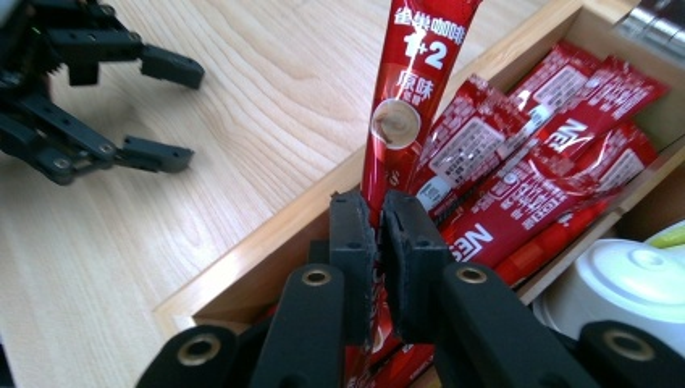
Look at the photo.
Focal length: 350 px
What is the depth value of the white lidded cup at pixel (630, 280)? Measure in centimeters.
~11.0 cm.

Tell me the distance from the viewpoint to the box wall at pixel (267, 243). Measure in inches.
~5.1 in.

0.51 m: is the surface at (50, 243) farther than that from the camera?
No.

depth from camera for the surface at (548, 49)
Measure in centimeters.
~16.4 cm.

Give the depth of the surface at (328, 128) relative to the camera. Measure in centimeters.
~23.5 cm.

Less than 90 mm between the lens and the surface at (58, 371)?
No.

